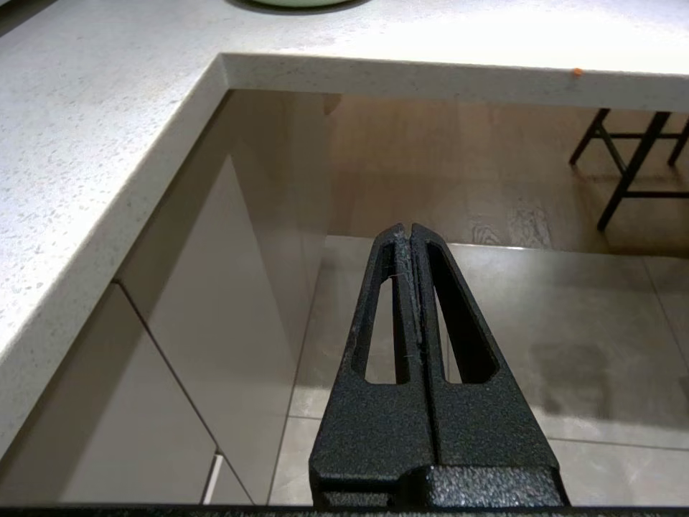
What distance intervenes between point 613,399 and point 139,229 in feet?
3.848

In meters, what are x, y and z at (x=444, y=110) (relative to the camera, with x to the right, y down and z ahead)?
(0.450, -0.662, 2.070)

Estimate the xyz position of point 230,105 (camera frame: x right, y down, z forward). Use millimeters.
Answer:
(-128, -173, 538)

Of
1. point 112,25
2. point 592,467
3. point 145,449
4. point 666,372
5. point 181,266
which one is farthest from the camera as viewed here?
point 666,372

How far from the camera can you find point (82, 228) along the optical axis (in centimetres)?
28.1

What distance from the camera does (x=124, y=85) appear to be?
1.339 ft

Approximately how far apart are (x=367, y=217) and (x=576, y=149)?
2.972 ft

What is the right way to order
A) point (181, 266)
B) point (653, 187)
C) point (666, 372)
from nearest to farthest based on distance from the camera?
point (181, 266) → point (666, 372) → point (653, 187)

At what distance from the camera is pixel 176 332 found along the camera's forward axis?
443 millimetres

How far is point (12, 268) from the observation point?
0.260m

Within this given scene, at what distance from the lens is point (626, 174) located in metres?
1.383

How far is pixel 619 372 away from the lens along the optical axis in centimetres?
114.8

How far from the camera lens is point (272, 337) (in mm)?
822

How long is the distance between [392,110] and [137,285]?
74.82 inches

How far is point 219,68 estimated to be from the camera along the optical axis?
1.515 ft

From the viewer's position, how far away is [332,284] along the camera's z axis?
1.384 m

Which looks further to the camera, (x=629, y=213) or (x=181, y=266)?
(x=629, y=213)

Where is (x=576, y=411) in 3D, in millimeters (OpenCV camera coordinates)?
(560, 370, 1080)

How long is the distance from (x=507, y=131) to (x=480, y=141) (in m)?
0.148

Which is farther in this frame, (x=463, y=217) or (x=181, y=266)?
(x=463, y=217)

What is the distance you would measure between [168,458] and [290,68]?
39.4cm

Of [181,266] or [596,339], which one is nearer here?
[181,266]

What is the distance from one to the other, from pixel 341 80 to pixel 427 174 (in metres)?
1.343
